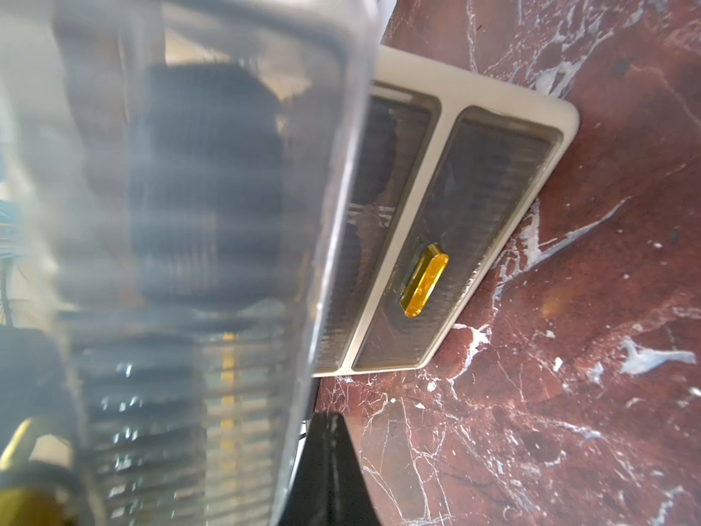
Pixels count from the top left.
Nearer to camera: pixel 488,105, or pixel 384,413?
Pixel 488,105
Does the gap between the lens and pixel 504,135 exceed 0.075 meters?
Yes
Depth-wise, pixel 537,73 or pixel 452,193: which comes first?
Pixel 452,193
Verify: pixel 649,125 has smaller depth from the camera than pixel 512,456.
Yes
